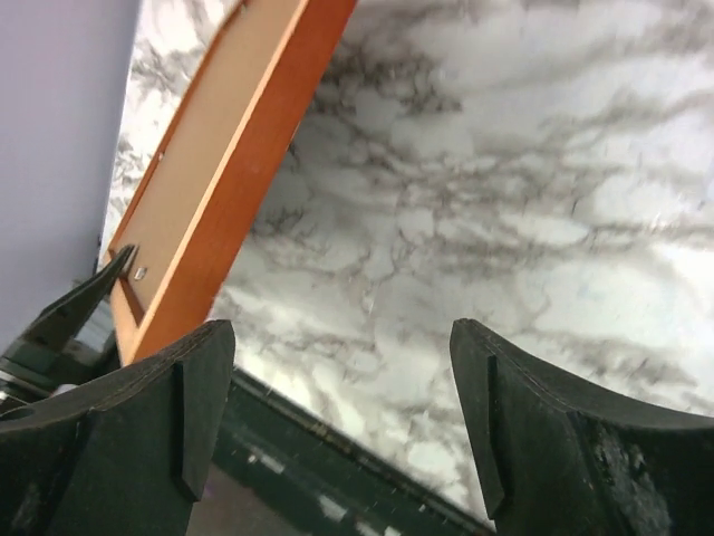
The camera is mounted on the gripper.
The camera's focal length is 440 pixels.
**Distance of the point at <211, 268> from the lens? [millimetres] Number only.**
174

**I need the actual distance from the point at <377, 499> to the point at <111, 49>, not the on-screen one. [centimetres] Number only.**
77.8

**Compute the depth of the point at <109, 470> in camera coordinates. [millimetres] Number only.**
77

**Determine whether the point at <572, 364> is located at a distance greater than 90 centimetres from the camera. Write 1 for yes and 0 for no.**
0

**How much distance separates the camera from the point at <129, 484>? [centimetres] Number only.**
8.3

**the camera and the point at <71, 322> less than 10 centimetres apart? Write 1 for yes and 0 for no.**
0

